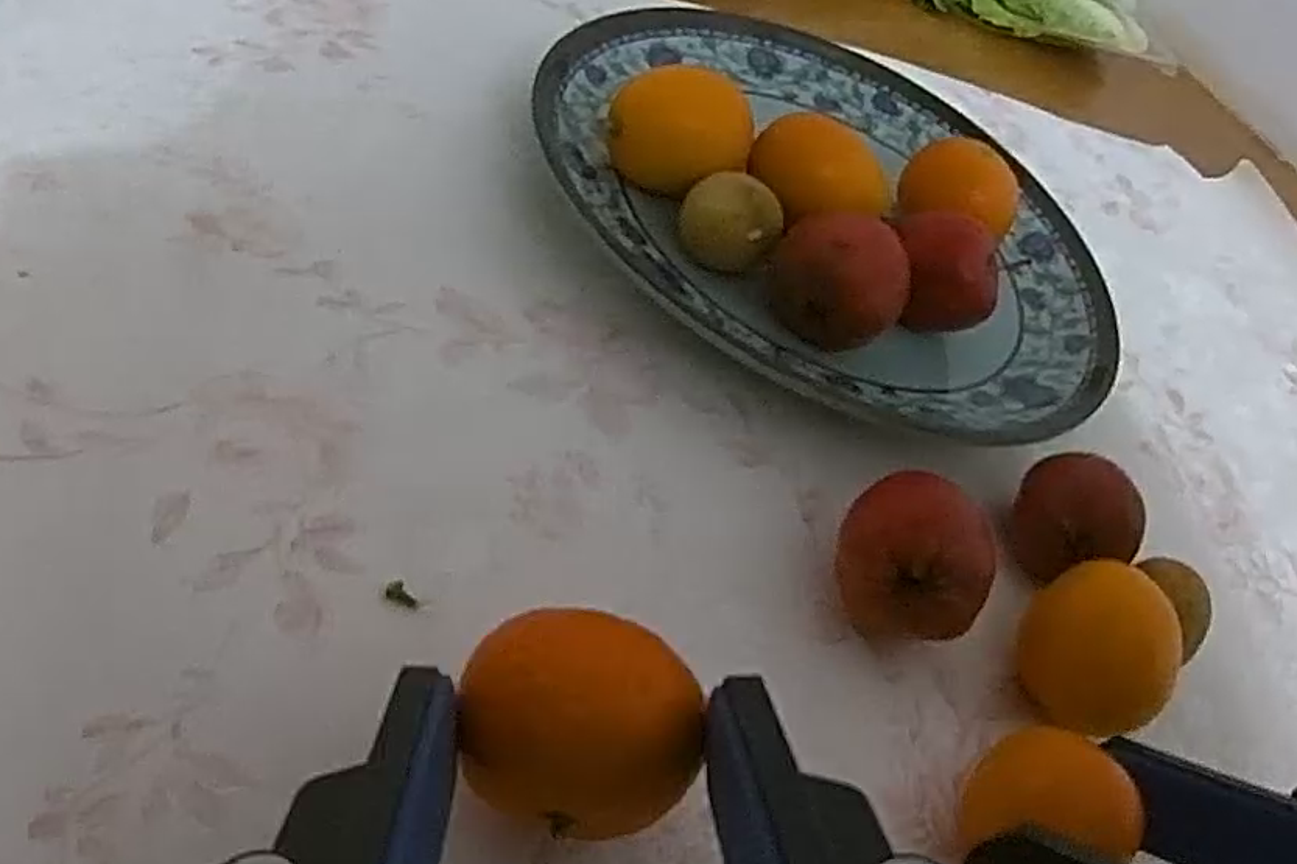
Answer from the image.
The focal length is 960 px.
> Suppose a robot must pull the red apple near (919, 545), not push it, so it ends up further off-centre in the image. Which side of the red apple should the gripper hold, left or right?
Right
> Pushing the pale floral cloth near (201, 307) rightward: does that bring it nearer the image centre?
Yes
> If a text caption were centered exactly between the orange near (581, 713) and the red apple, on which side of the caption would the orange near (581, 713) be: left or right?
Left
> Which vertical edge of the frame is not the closest one to the pale floral cloth near (201, 307), left or right?
Right
